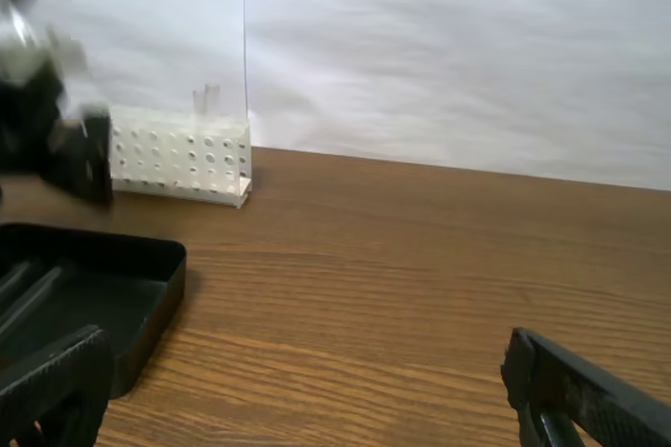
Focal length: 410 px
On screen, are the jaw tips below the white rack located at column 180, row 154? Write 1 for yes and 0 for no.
1
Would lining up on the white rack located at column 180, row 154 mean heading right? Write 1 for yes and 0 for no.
0
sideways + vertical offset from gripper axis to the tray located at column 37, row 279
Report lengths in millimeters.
249 millimeters left / 142 millimeters down
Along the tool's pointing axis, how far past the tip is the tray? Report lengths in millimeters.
222 millimeters
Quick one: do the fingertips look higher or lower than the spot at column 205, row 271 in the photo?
lower
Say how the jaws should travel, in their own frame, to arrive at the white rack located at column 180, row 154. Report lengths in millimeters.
155 millimeters left / 76 millimeters down / 381 millimeters forward
